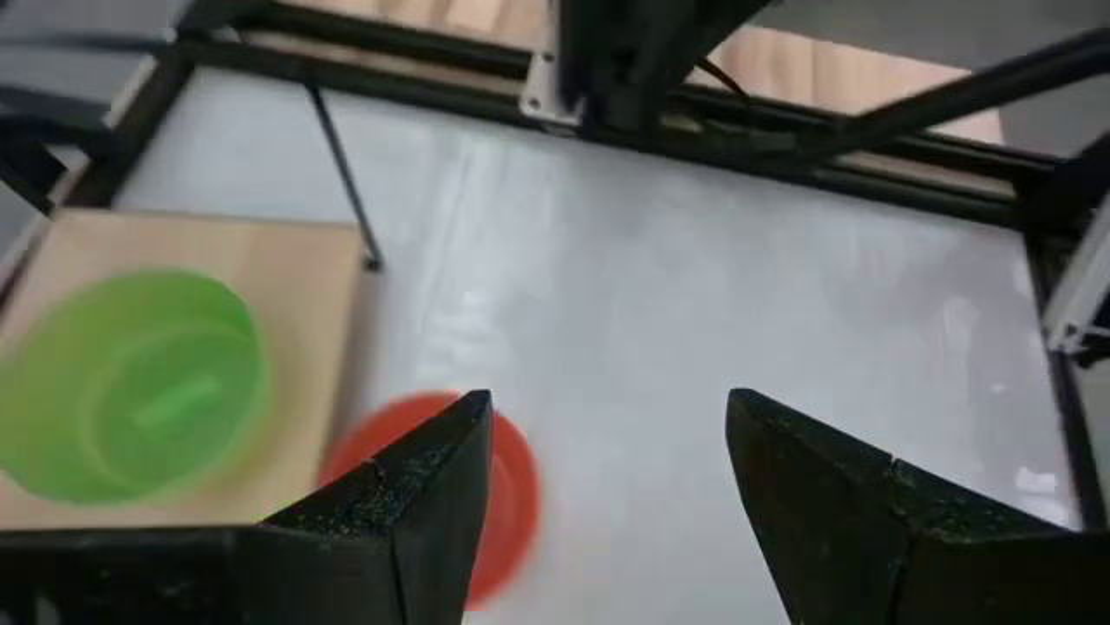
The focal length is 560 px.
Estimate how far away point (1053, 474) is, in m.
0.398
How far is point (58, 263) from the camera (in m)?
0.344
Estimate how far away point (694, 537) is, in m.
0.360
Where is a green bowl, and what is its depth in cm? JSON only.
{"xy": [136, 372], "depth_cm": 30.6}
